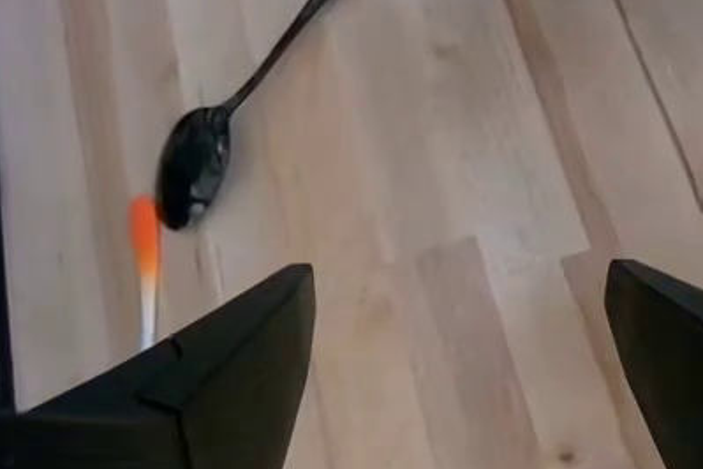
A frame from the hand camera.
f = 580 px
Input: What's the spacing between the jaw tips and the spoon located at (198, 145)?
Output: 22.0 cm
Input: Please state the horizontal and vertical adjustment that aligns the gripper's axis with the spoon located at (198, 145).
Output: left by 12.2 cm, then down by 2.2 cm
